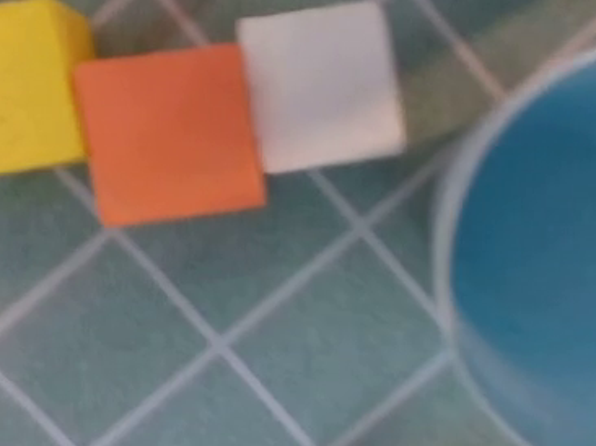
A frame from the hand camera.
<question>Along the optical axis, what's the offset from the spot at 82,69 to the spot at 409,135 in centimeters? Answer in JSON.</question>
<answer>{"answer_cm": 3.9}</answer>
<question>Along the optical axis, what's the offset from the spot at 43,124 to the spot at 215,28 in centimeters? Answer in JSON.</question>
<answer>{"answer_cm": 3.6}</answer>
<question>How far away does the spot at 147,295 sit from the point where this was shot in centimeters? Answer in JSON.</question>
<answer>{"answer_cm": 25.5}</answer>
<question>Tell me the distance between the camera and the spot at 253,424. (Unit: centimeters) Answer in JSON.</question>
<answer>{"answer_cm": 25.7}</answer>
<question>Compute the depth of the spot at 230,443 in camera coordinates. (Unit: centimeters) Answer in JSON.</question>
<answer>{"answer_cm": 25.7}</answer>
